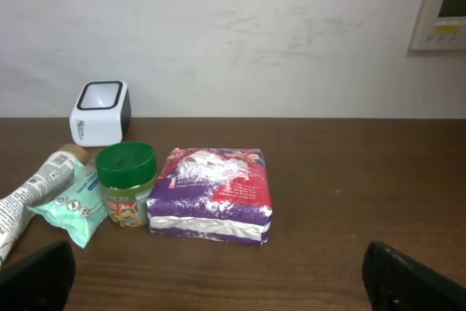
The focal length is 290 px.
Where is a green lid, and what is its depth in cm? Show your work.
Location: (126, 164)
Endpoints: (97, 172), (154, 157)
Size in the image = sqrt((154 - 97)^2 + (172 - 157)^2) = 59 px
Real size: about 6.1 cm
Depth = focal length * real size / size in the image = 290 * 6.1 / 59 = 30.0 cm
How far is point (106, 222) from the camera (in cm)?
35.0
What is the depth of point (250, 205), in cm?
29.4
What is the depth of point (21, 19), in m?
0.56
